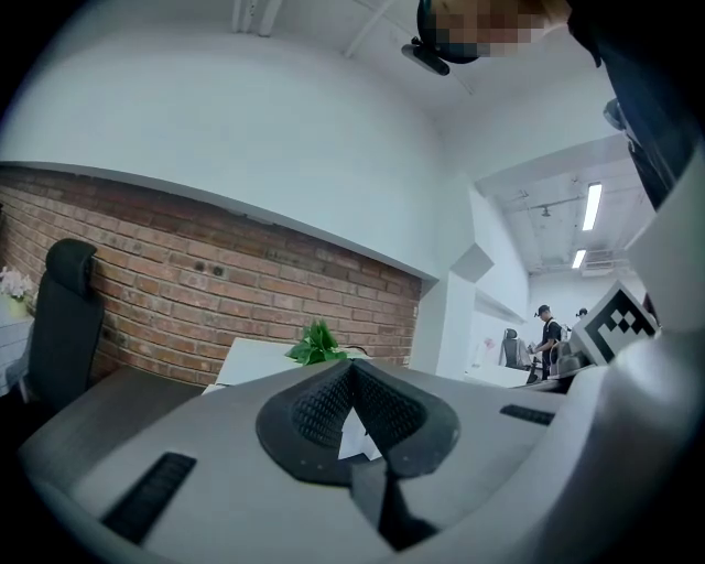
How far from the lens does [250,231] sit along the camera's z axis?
56.3 cm

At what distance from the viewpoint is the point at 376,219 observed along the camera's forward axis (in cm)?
70.0

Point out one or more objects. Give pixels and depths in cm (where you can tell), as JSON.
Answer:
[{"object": "black chair", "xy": [66, 320]}, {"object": "plant", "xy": [316, 344], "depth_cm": 36.4}]

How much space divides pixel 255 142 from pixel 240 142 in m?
0.053

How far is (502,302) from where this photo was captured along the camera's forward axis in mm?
1705

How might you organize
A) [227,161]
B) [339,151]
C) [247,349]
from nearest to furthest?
[247,349] → [227,161] → [339,151]

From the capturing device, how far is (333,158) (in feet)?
2.011

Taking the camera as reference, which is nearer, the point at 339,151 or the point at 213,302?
the point at 213,302

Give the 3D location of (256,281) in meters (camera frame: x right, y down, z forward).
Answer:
(-0.354, 0.007, 0.566)

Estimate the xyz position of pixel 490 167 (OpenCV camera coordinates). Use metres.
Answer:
(0.965, -0.776, 0.820)

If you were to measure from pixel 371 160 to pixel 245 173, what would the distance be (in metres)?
0.589

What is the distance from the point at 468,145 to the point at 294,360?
1.813 metres

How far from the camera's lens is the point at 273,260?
603 millimetres

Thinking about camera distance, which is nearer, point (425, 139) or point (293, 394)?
point (293, 394)

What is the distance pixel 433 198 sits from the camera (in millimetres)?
976

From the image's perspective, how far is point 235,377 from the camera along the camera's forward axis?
229 millimetres

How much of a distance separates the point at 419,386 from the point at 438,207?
1.210m

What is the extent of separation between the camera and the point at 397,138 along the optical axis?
2.825 ft
